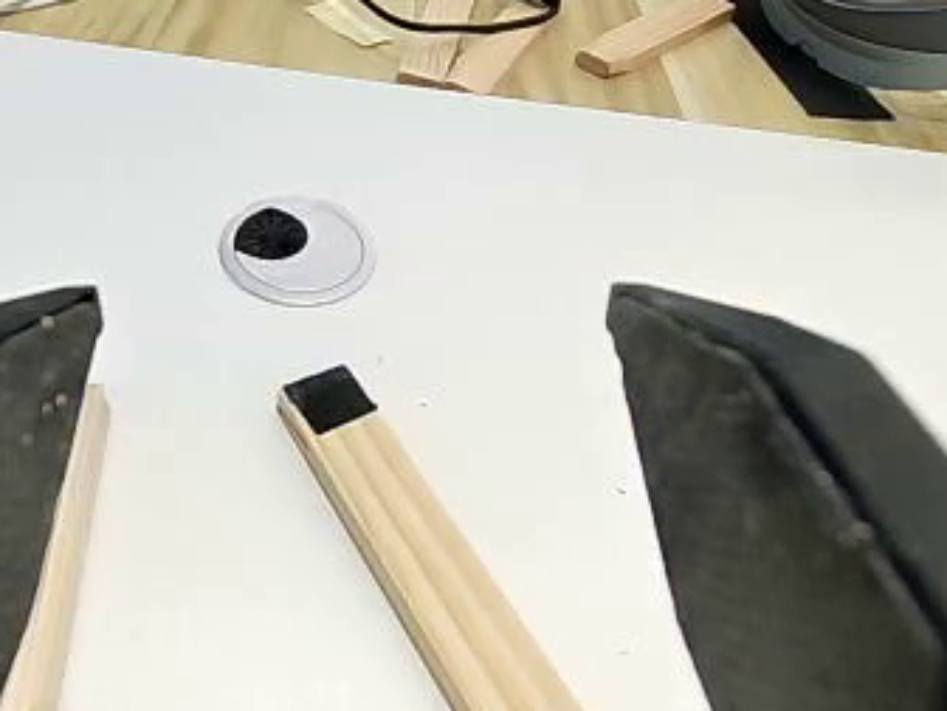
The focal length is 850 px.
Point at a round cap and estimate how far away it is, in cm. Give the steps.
Position in the image: (294, 249)
Edge pixels: (221, 251), (373, 251)
Size in pixels = 373 - 221 = 152 px
Actual size: about 5.5 cm
Depth = focal length * actual size / size in pixels = 850 * 5.5 / 152 = 30.8 cm
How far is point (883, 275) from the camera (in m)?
0.335
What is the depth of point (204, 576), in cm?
21.8
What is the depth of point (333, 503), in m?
0.236
